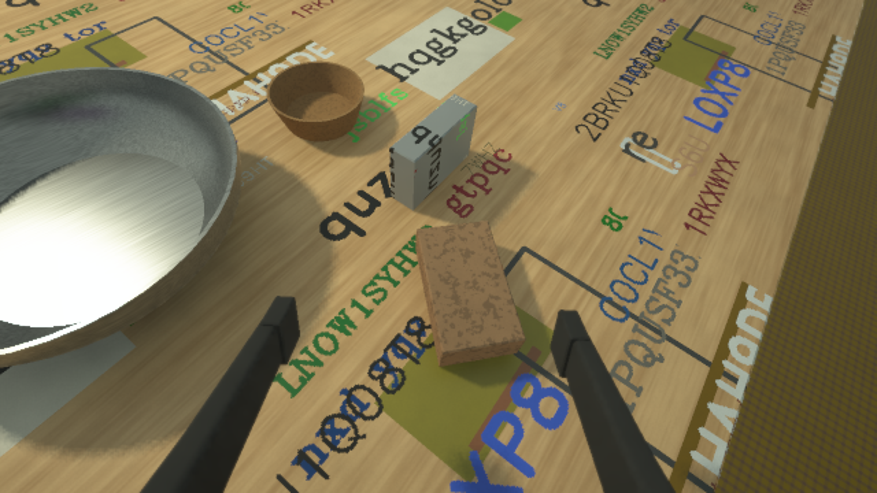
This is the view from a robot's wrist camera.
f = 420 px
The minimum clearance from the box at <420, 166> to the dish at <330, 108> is 5.4 centimetres.
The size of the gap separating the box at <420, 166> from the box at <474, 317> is 2.7 centimetres.
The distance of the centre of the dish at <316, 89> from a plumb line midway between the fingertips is 19.9 centimetres.
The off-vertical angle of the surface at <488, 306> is 90 deg.
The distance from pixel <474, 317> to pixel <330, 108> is 19.2 centimetres.
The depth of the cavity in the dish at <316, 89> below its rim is 2.0 centimetres.
